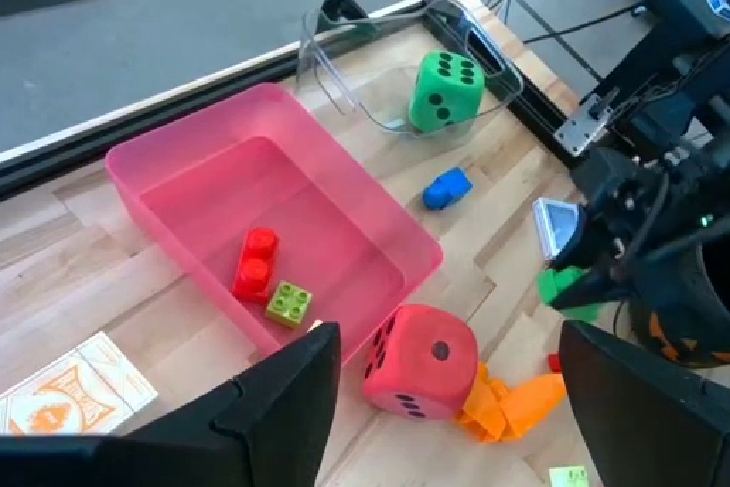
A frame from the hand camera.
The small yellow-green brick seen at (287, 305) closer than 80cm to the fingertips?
Yes.
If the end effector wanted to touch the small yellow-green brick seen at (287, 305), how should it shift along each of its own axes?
12.3cm left, 12.4cm down, 27.7cm forward.
